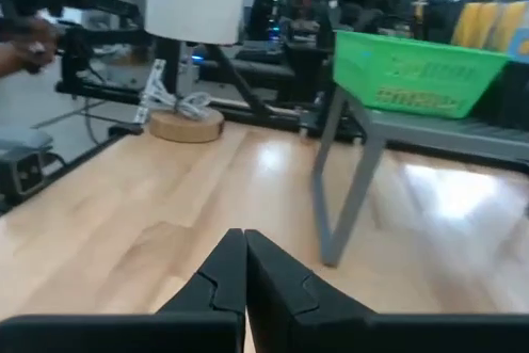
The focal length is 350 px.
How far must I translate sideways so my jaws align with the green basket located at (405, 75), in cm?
Roughly 15.0 centimetres right for the green basket located at (405, 75).
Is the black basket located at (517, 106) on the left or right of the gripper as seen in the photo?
From what I can see, right.
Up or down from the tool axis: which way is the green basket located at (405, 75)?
In the end effector's frame, the vertical direction toward the green basket located at (405, 75) is up.
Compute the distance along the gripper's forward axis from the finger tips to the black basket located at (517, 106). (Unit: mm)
Something like 197 millimetres.
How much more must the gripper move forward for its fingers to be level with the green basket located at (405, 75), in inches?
Approx. 8.2 inches.
